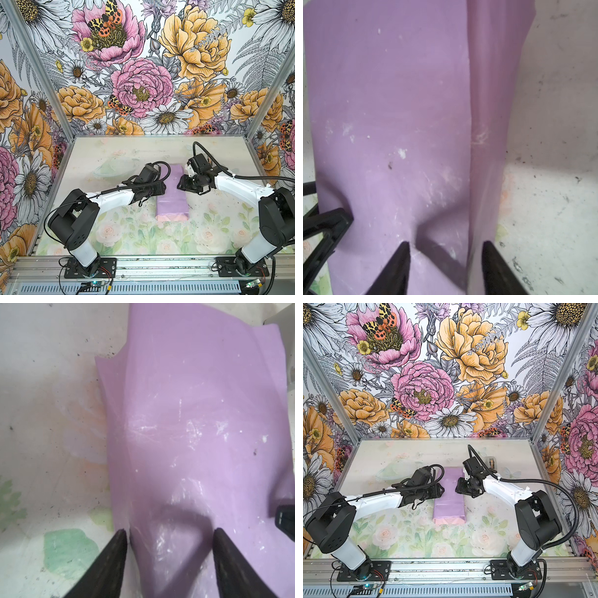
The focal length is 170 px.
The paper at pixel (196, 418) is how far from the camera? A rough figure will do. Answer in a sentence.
It's 8cm away.
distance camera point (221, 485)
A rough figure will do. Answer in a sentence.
Its depth is about 9cm.
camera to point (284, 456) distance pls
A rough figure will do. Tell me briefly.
11cm, roughly.
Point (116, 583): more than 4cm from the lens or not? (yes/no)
Yes.
